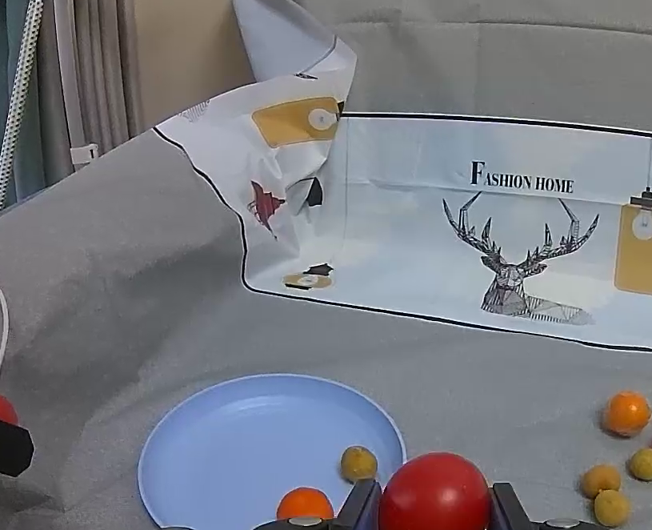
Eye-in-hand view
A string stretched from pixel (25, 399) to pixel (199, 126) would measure 38.2 centimetres.
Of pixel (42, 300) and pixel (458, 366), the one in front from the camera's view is pixel (42, 300).
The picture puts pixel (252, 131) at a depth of 71.9 centimetres.
